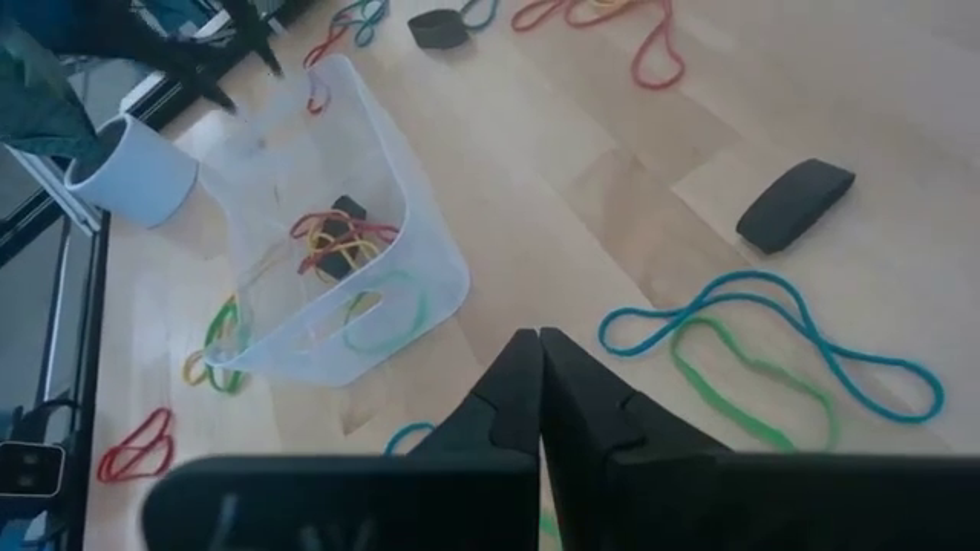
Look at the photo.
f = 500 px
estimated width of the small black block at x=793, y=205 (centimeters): 2.5
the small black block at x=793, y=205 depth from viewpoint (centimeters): 22.3
